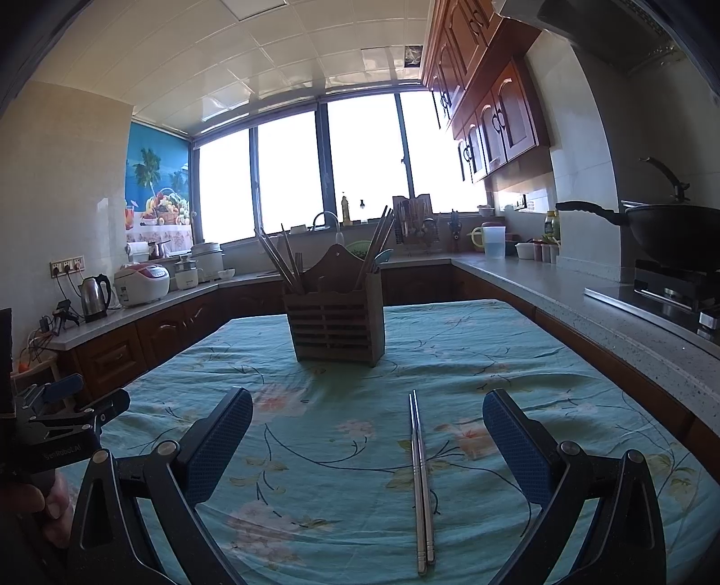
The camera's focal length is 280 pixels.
Query: Find the distance between point (515, 238) and point (430, 153). I need it in feet.
Result: Around 3 feet.
Query: How far does point (155, 337) lie from the point of view of this shot? I need it in feet.
Result: Around 3 feet.
Query: Would you say point (464, 413) lies more than 0.6 feet from where the camera is? Write 1 for yes and 0 for no.
Result: 1
Query: Can you see whether point (515, 238) or point (429, 311) is farther from the camera?
Result: Point (515, 238).
Query: how far point (155, 337) from point (237, 154)
I need it in feet.
Result: Around 6 feet.
